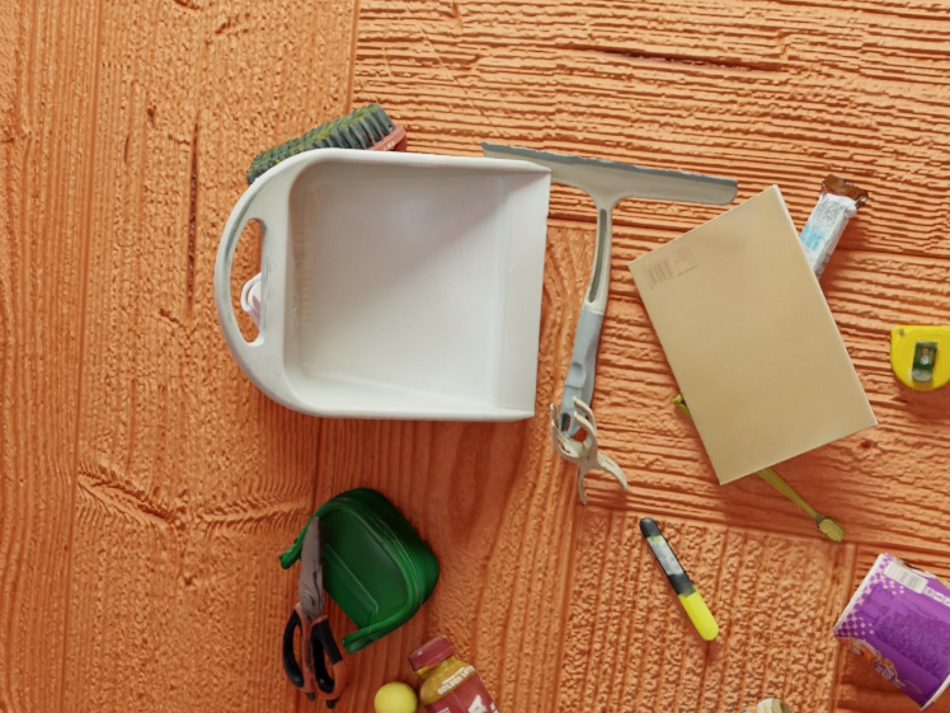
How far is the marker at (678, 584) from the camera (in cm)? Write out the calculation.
Edges: (643, 518), (714, 639)
Real span parallel to the image plane ≈ 12.6 cm
Span in the image = √((714 − 643)² + (639 − 518)²) = 140 px
Focal length ≈ 1170 px
Depth = focal length × real span / span in the image = 1170 × 12.6 / 140 = 105.3 cm
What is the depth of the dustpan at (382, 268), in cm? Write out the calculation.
Edges: (212, 285), (542, 285)
Real span parallel to the image plane ≈ 26.0 cm
Span in the image = 542 − 212 = 330 px
Depth = focal length × real span / span in the image = 1170 × 26.0 / 330 = 92.2 cm
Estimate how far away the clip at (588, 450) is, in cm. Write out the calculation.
Edges: (579, 398), (623, 490)
Real span parallel to the image plane ≈ 8.9 cm
Span in the image = √((623 − 579)² + (490 − 398)²) = 102 px
Depth = focal length × real span / span in the image = 1170 × 8.9 / 102 = 102.1 cm
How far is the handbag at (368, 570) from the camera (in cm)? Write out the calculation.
Edges: (350, 489), (397, 629)
Real span parallel to the image plane ≈ 13.4 cm
Span in the image = √((397 − 350)² + (629 − 489)²) = 148 px
Depth = focal length × real span / span in the image = 1170 × 13.4 / 148 = 105.9 cm
